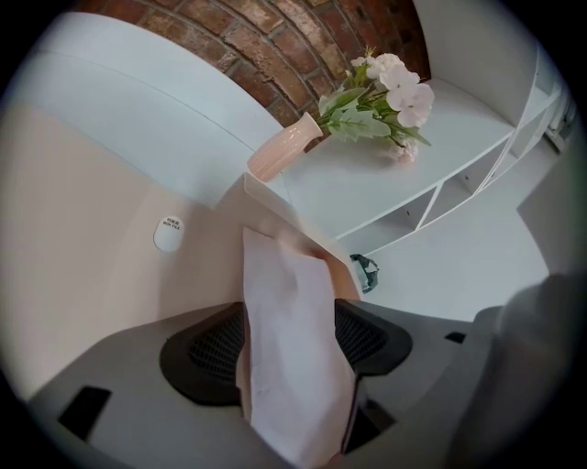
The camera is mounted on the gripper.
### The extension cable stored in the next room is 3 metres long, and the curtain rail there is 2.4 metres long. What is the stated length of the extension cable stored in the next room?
The extension cable is 3 metres long.

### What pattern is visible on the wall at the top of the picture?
Reddish-brown brickwork

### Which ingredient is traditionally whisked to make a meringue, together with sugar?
Egg whites

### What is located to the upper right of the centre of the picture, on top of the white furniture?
It is a pink vase holding pale pink and white flowers with green leaves.

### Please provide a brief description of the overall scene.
A dark gripper at the bottom of the view has a pale pink sheet between its jaws, beside a smooth beige surface bearing a small white label. Beyond it are white shelving, a pink vase of pale flowers and a brick-patterned wall.

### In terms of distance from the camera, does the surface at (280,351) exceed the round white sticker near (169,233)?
yep

